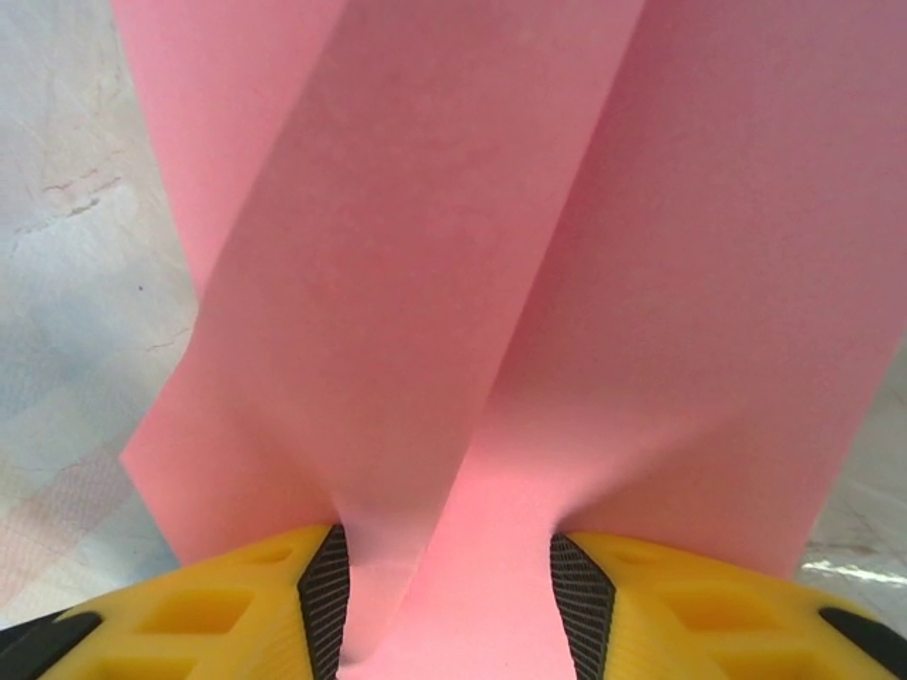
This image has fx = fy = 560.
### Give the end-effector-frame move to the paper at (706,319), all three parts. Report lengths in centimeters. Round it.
right 3, up 5, back 1

